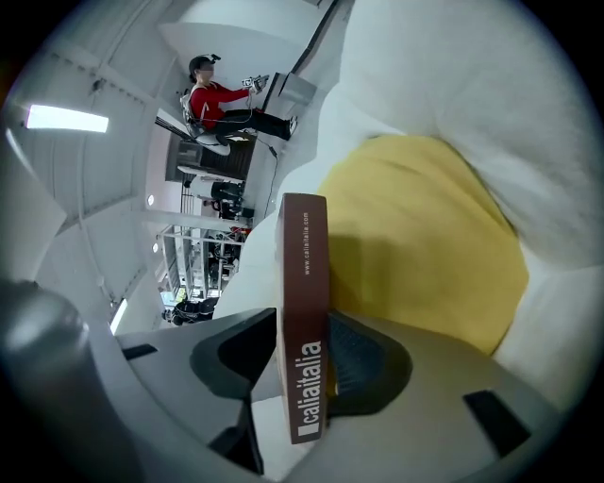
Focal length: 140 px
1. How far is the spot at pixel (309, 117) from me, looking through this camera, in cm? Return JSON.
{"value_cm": 96.5}
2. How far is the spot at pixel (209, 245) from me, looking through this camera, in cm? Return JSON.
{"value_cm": 301.6}
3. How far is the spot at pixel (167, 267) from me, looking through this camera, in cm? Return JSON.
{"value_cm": 250.8}
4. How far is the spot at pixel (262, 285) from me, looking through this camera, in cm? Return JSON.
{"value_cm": 33.1}
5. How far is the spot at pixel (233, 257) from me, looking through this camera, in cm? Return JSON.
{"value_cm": 327.5}
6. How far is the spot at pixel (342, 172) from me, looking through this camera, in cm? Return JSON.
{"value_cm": 18.4}
